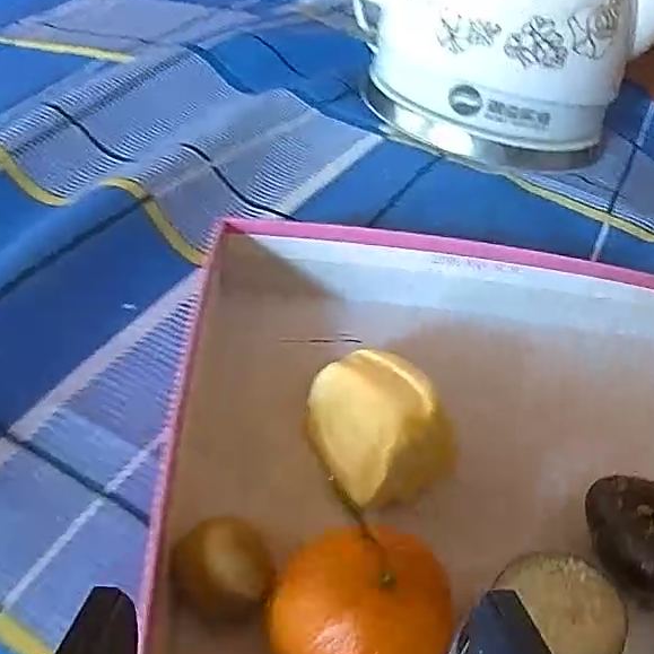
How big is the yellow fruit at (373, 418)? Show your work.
True size ≈ 4.6 cm
Endpoints: (344, 356), (412, 499)
Size in pixels = √((412 − 344)² + (499 − 356)²) = 158 px
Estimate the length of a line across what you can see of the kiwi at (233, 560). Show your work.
True size ≈ 2.3 cm
Endpoints: (191, 603), (260, 533)
Size in pixels = √((260 − 191)² + (603 − 533)²) = 98 px
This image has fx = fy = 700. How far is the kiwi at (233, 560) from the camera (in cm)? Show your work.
Depth = focal length × true size ÷ size in pixels = 700 × 2.3 ÷ 98 = 16.4 cm
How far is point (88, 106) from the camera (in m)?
0.324
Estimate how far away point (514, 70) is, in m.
0.315
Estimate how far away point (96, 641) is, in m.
0.096
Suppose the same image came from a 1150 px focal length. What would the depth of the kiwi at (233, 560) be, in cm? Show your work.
Depth = focal length × true size ÷ size in pixels = 1150 × 2.3 ÷ 98 = 27.0 cm
